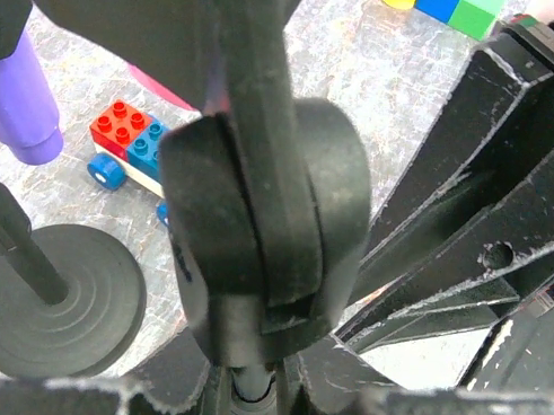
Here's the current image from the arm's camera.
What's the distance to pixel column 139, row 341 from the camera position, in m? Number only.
0.317

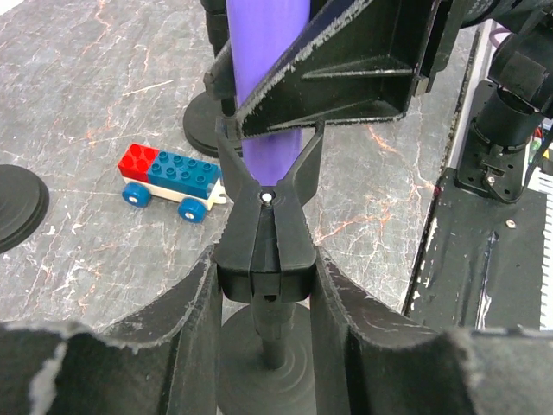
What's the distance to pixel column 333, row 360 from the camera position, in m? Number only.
0.090

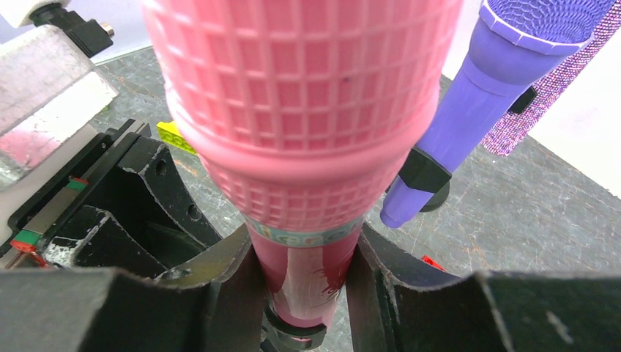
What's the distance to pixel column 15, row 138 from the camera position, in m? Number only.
0.072

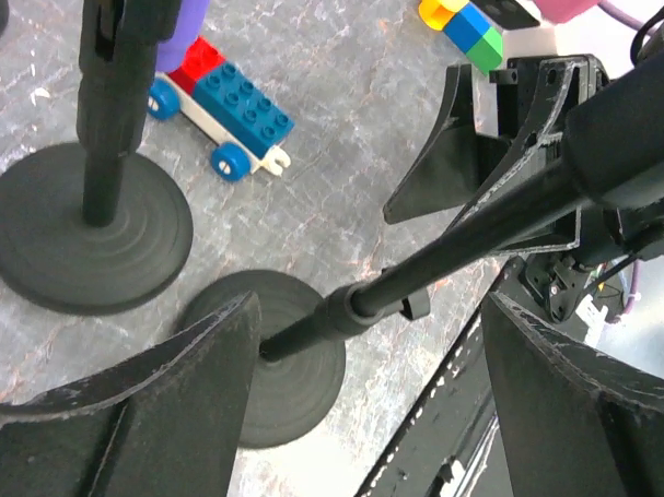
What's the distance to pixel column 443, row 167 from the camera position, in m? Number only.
0.331

